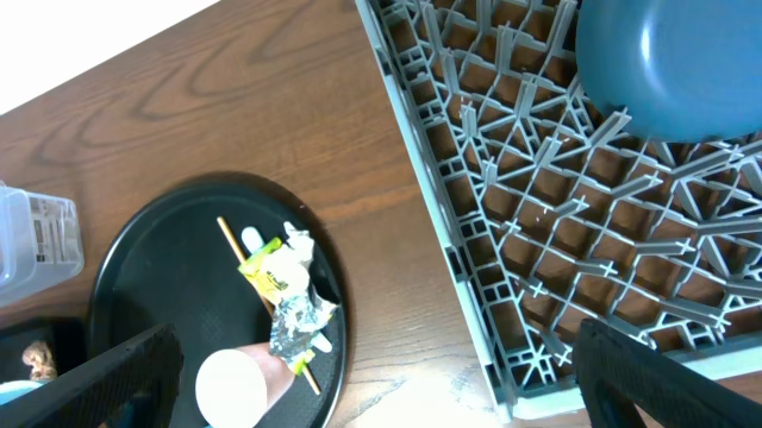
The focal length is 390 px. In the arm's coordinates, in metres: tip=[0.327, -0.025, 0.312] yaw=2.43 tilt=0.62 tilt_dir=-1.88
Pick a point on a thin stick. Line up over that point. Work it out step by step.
Thin stick: pixel (220, 220)
Where the gripper would land: (453, 292)
Error right in the picture ≈ -0.289 m
Error up in the picture ≈ 0.073 m
Picture right, in the arm's axes = (cos(yaw), sin(yaw)) = (cos(2.43), sin(2.43)) = (-0.757, 0.653)
Picture up, in the arm's axes = (-sin(yaw), cos(yaw)) = (-0.653, -0.757)
Move = error right * picture right + error up * picture up = -0.289 * (-0.757, 0.653) + 0.073 * (-0.653, -0.757) = (0.171, -0.244) m
Goal = tip + move = (0.327, -0.025) + (0.171, -0.244) = (0.498, -0.269) m
Length of the move = sqrt(0.171^2 + (-0.244)^2) = 0.298 m
Lined up already (within 0.02 m)? 0.298 >= 0.02, so no
